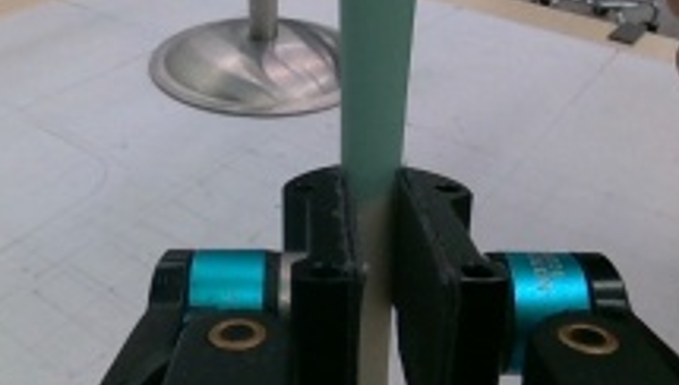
depth reading for the surface at <213, 96> = 15.9 in
which nearer the surface at <304, 272> or the surface at <563, 241> = The surface at <304, 272>
lens-to-surface at <14, 20> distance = 19.3 in
closest to lens, the surface at <393, 194> or the surface at <213, 77> = The surface at <393, 194>
distance camera to the surface at <90, 383> = 9.2 in
